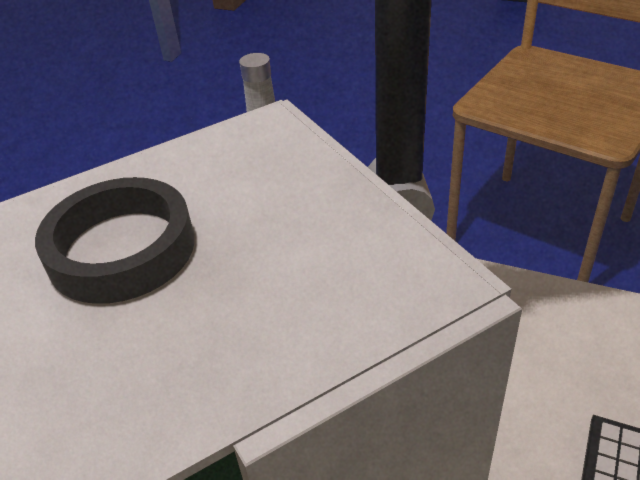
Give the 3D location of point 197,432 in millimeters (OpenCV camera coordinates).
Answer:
(-63, 99, 343)

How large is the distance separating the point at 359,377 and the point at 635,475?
1.311ft

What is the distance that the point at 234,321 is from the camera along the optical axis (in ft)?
1.304

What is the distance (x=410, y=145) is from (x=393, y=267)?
25.1 cm

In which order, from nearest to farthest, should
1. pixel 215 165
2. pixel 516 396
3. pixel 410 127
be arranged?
pixel 215 165 < pixel 410 127 < pixel 516 396

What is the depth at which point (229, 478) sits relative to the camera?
2.046 ft

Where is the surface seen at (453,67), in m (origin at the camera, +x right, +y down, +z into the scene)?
(0.548, -0.708, 2.738)

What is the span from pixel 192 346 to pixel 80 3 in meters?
3.595

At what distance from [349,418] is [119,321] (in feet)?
0.500

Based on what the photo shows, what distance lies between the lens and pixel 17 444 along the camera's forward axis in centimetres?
34.5

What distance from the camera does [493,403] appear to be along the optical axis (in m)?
0.447

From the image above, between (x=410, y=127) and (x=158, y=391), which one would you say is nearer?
(x=158, y=391)

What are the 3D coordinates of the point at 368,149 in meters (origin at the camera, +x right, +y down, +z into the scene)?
(0.171, -0.318, 2.346)

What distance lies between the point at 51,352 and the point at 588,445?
509 millimetres

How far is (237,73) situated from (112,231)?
2.469m

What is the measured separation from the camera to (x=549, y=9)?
3.078m

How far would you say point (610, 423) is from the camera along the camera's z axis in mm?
662

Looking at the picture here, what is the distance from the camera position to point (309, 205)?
1.554 ft

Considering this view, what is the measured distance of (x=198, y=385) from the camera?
36.5cm

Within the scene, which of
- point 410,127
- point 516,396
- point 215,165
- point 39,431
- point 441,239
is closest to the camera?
point 39,431

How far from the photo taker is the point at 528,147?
2290 millimetres

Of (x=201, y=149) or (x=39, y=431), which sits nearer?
(x=39, y=431)
